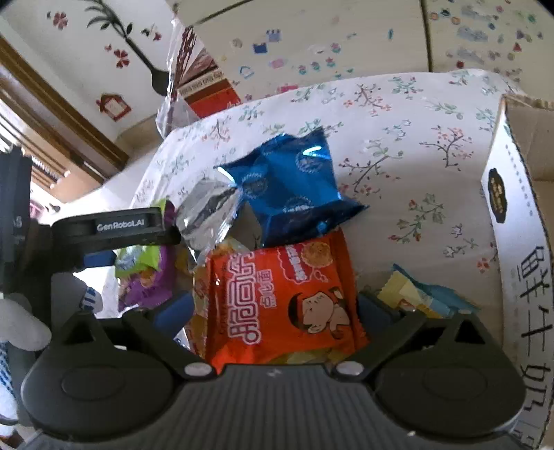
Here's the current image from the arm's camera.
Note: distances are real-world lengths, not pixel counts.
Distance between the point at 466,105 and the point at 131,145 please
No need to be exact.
135cm.

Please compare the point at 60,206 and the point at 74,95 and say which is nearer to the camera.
The point at 74,95.

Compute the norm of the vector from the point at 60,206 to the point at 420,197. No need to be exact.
218cm.

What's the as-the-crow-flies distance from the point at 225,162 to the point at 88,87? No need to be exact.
107cm.

